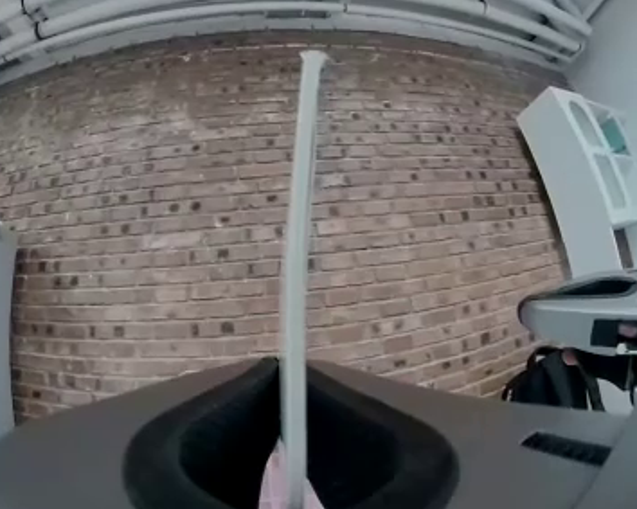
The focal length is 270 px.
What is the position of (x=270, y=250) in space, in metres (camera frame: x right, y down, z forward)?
(-0.153, -0.010, 0.860)

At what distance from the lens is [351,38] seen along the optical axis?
115.2 cm

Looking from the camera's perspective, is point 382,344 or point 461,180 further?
point 461,180

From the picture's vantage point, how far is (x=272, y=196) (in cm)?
89.7

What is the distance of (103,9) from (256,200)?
1.156 m

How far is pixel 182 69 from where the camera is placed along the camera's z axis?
0.950 meters

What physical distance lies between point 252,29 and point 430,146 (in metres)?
1.049

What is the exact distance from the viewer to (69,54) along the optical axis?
861mm

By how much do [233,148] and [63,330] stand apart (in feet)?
2.936

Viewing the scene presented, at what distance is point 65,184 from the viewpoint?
0.761 meters

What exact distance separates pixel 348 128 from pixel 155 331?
1.013 meters

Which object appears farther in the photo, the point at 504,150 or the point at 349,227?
the point at 504,150

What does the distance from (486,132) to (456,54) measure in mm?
569

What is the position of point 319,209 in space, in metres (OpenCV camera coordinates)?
(0.005, -0.153, 0.917)

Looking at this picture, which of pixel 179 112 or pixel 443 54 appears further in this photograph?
pixel 443 54

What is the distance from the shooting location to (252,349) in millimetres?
792

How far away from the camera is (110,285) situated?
74.0cm

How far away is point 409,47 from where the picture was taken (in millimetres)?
1207

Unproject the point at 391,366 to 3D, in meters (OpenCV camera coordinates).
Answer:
(0.238, 0.360, 0.855)

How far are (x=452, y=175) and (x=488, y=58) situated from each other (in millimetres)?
1062

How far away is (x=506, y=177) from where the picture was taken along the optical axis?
110.6 centimetres
